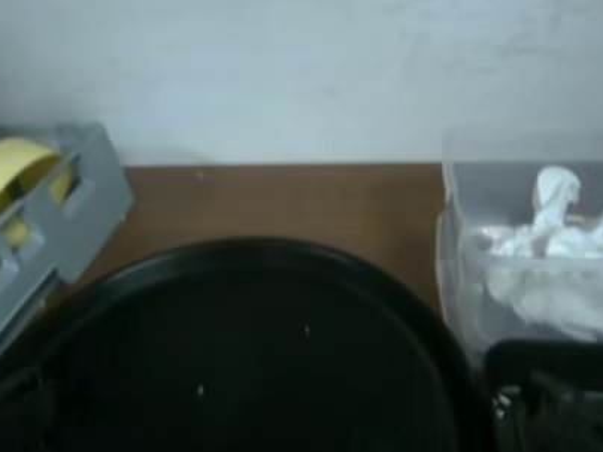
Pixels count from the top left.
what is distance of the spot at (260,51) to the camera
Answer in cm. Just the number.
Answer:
54.5
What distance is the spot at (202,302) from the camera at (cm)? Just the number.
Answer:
42.9
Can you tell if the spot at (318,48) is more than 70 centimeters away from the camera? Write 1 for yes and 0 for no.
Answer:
0
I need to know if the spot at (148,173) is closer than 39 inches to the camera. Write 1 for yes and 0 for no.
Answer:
1
